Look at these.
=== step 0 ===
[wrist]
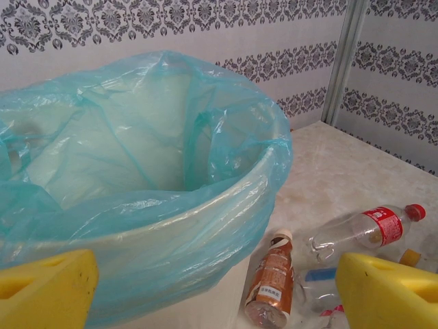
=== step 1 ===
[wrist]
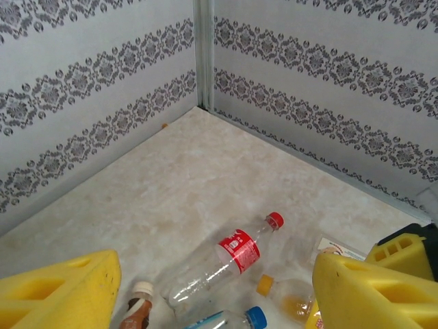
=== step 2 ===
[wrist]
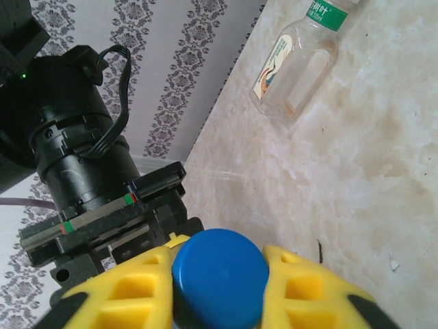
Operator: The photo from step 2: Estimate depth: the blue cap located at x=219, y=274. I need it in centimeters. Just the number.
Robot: 7.1
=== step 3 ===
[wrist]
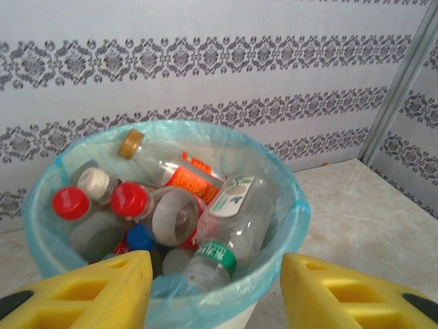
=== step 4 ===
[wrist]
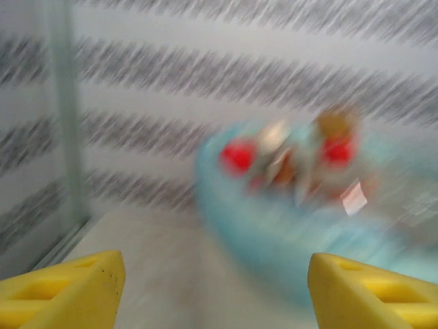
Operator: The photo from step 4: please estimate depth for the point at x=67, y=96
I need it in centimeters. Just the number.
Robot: 52.5
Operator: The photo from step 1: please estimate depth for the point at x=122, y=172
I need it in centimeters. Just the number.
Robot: 62.3
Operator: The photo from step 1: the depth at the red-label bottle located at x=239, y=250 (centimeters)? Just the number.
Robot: 42.8
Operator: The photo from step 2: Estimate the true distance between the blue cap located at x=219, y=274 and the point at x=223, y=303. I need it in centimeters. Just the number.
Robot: 0.7
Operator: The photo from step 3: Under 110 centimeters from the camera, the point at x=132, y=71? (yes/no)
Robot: Yes.
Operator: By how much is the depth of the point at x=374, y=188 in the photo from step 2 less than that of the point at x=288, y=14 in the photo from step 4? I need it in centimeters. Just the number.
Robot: 20.4
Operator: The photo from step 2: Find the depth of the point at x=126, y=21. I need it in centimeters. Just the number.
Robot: 51.6
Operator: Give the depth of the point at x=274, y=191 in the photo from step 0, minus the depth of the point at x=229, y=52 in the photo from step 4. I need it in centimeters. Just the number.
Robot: -30.6
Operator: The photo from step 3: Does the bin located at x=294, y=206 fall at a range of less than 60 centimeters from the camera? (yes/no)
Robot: Yes.
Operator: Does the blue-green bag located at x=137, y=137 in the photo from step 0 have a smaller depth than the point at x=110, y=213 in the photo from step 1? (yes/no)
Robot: Yes.
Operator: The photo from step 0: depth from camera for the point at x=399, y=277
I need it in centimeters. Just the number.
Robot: 7.2
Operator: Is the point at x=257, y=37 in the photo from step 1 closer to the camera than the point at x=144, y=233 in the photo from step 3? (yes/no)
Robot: No.
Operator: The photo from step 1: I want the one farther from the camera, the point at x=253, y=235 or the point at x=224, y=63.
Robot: point at x=224, y=63
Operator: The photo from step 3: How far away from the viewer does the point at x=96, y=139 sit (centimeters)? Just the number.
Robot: 33.7
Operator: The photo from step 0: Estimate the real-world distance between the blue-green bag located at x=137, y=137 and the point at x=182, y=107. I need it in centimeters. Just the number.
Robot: 7.6
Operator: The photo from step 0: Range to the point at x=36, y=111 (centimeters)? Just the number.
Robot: 25.4
